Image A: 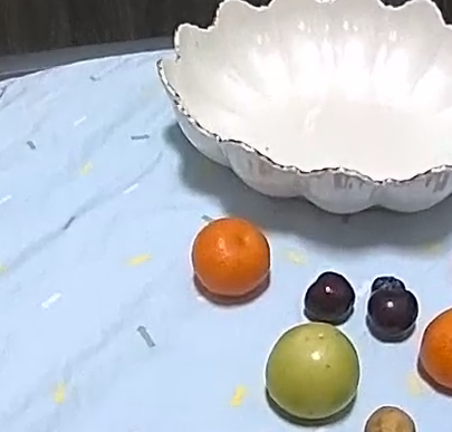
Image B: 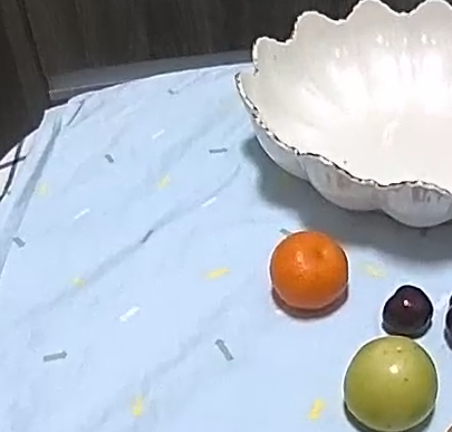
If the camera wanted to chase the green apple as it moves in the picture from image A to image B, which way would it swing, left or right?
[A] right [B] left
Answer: [A] right
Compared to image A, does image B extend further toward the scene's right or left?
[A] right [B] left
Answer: [B] left
